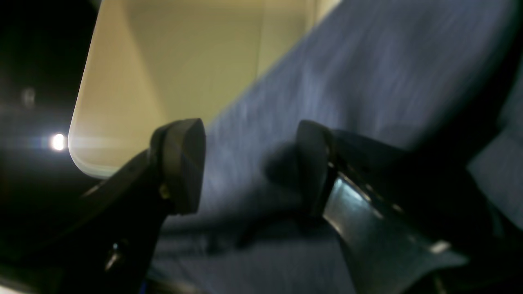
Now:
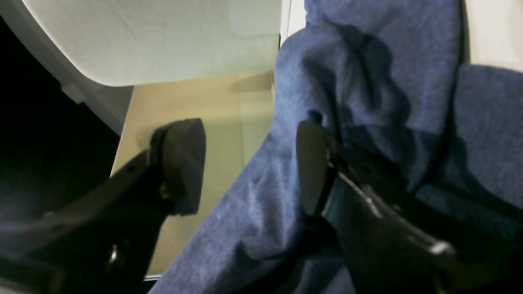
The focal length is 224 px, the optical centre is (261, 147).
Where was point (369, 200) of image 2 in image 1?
on the gripper
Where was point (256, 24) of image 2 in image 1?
out of view
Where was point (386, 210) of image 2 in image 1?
on the gripper
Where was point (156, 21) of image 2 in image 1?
out of view
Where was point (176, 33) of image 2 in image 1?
out of view
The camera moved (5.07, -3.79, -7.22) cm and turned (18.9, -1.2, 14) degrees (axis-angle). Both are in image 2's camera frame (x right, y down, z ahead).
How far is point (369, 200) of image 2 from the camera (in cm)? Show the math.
Match in image 1: it moves with the camera, so can't triangulate
Depth ≈ 6.4 cm
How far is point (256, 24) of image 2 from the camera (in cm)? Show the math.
Match in image 1: out of view, so can't triangulate
Depth ≈ 41.8 cm
